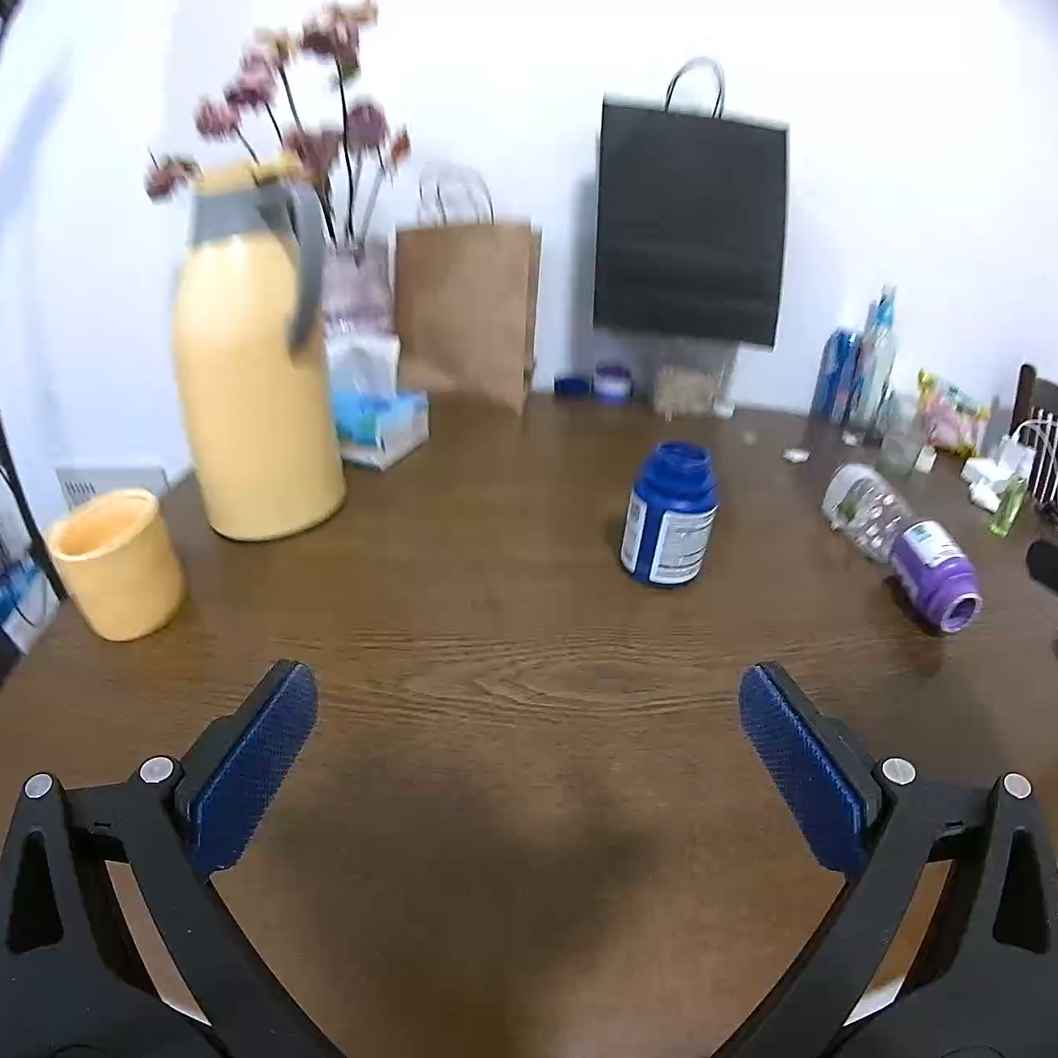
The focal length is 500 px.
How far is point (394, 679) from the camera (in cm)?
27.6
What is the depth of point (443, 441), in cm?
57.0
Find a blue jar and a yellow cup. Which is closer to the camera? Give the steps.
Blue jar: at (669, 522), depth: about 33.0 cm
Yellow cup: at (117, 562), depth: about 24.7 cm
Comparison: 24.7 < 33.0
Answer: yellow cup
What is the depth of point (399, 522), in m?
0.420
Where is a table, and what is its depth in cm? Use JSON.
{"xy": [531, 570], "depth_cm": 37.1}
